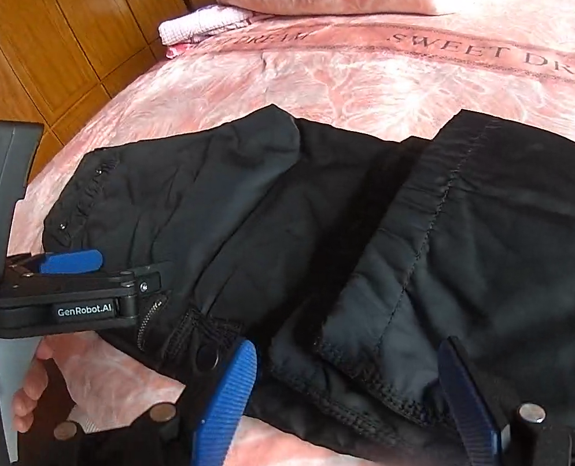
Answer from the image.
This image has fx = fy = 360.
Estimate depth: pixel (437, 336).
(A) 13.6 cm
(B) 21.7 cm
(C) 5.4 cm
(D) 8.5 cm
(A)
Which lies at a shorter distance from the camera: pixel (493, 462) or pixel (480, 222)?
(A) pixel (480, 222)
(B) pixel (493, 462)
(B)
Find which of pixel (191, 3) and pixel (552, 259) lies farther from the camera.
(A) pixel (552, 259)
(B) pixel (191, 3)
(B)
